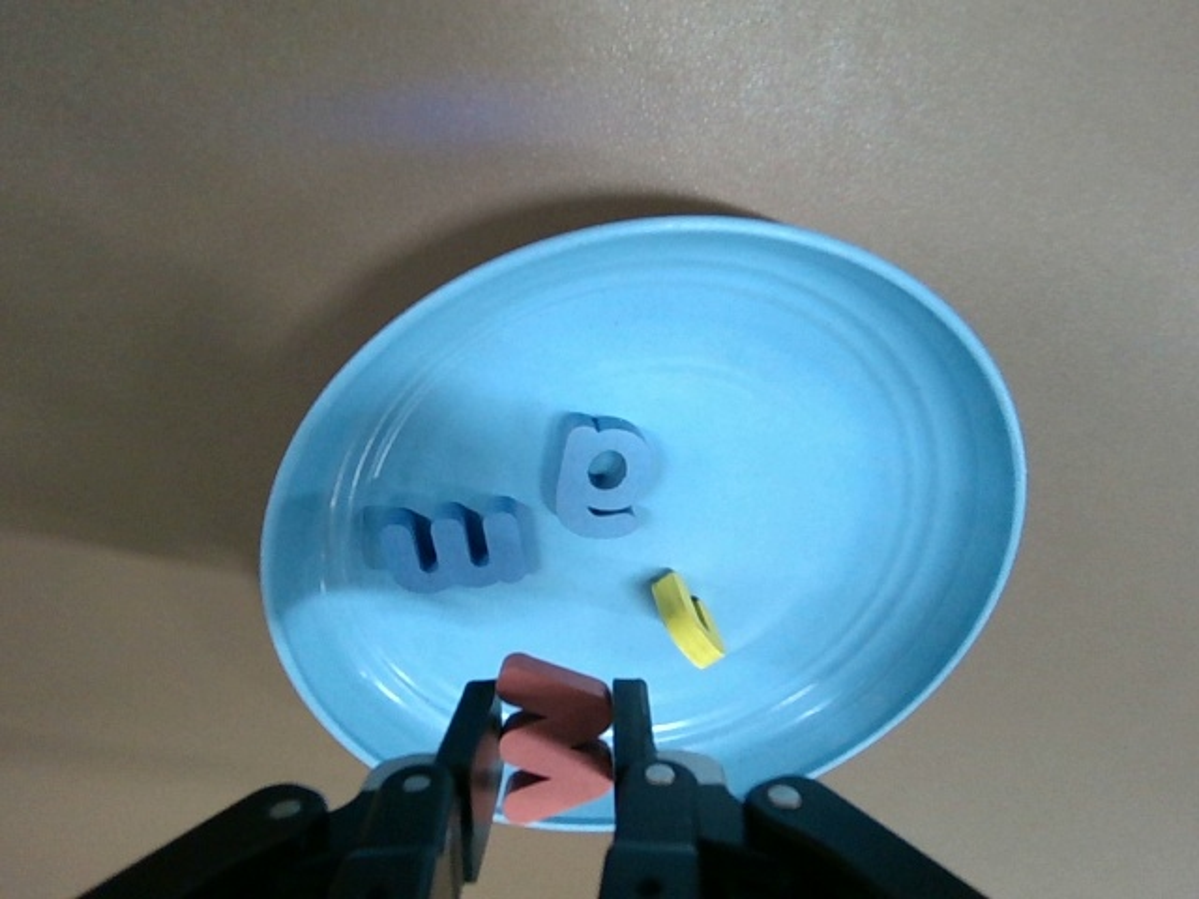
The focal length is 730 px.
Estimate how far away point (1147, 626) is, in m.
0.257
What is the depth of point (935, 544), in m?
0.213
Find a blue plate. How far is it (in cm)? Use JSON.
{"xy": [827, 420], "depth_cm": 19.3}
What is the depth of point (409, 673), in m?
0.211
